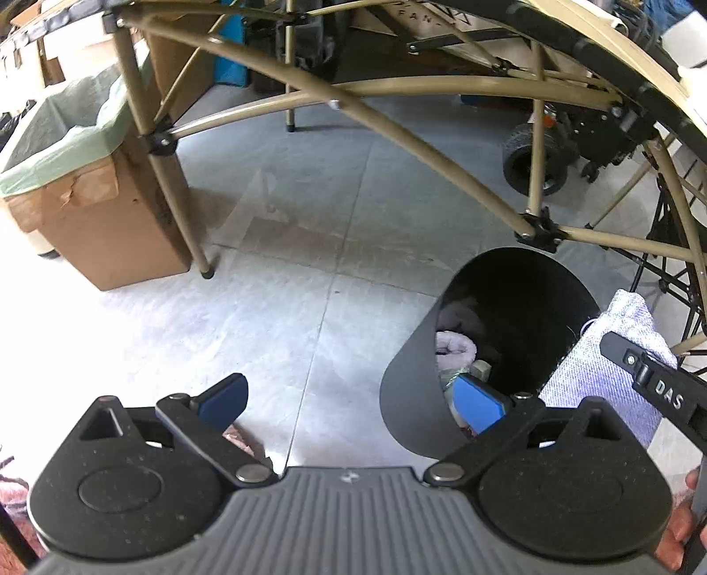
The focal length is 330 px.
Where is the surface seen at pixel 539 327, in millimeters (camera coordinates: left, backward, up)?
(-243, -376, -41)

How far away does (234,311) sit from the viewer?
534 millimetres

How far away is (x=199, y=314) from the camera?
524mm

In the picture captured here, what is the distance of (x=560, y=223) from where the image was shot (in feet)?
2.339

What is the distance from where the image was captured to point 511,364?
1.509ft

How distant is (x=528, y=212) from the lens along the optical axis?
0.279 metres

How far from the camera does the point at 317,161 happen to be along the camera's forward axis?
0.694 m

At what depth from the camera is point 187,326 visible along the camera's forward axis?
0.513m

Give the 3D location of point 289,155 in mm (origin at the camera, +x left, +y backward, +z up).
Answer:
(141, -694, 318)

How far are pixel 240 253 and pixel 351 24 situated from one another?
1.808 ft

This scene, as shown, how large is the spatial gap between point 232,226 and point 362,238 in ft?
0.832

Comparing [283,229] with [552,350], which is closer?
[552,350]

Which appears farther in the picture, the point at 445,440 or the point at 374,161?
the point at 374,161

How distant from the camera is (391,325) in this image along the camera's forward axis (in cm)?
55.6

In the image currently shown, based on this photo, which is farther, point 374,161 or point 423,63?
point 423,63

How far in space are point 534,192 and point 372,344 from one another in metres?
0.350

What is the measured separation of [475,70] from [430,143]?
48.3 centimetres
